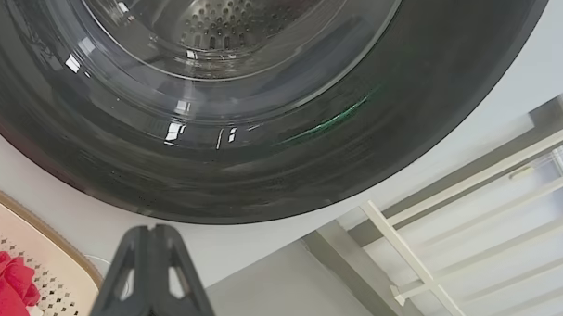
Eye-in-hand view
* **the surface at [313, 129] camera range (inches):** 19
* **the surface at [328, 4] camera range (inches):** 18
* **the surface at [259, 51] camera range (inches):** 18
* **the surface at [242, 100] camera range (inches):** 19
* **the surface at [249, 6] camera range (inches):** 18
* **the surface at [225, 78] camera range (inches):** 19
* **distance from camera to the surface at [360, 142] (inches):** 18
